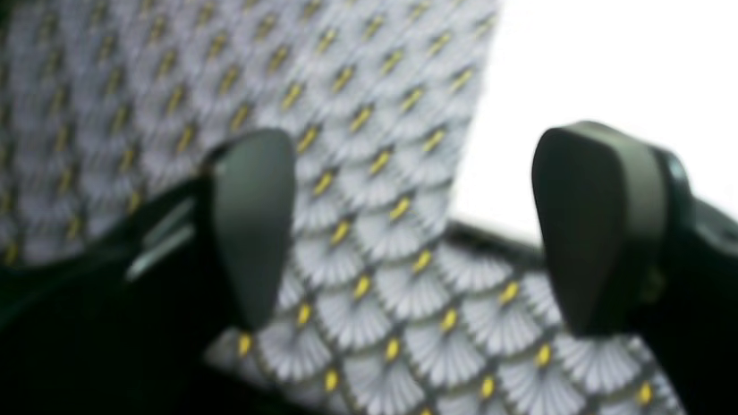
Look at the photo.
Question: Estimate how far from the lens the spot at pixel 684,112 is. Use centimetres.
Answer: That's 21.6 centimetres.

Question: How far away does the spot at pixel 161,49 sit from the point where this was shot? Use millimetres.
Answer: It's roughly 273 millimetres from the lens.

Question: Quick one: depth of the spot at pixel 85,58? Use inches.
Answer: Close to 10.9 inches.

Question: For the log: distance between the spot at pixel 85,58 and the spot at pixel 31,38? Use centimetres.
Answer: It comes to 4.0 centimetres.

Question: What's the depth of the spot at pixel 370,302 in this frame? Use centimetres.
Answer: It's 20.1 centimetres away.

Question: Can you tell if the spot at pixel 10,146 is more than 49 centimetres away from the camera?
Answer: nope

